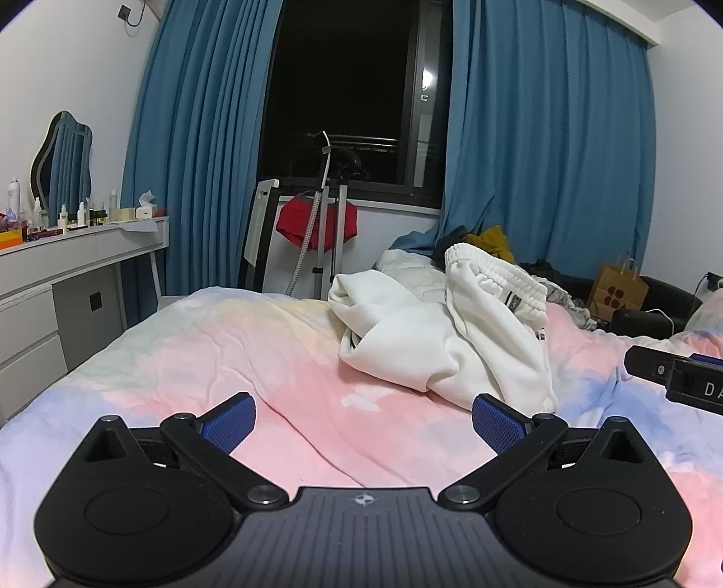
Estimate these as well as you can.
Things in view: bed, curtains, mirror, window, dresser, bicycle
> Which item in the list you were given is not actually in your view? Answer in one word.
Bicycle
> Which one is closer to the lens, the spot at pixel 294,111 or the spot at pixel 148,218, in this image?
the spot at pixel 148,218
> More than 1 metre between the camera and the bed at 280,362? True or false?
false
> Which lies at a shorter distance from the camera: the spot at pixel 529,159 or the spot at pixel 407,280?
the spot at pixel 407,280
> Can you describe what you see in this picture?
A bedroom with white clothing lying on a pastel bed, blue curtains around a dark window, a white vanity with a mirror on the left, and black gripper fingers in the foreground.
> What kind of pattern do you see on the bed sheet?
Soft, blended pastel colours
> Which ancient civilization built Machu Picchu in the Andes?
Machu Picchu was built by the Inca in the 15th century.
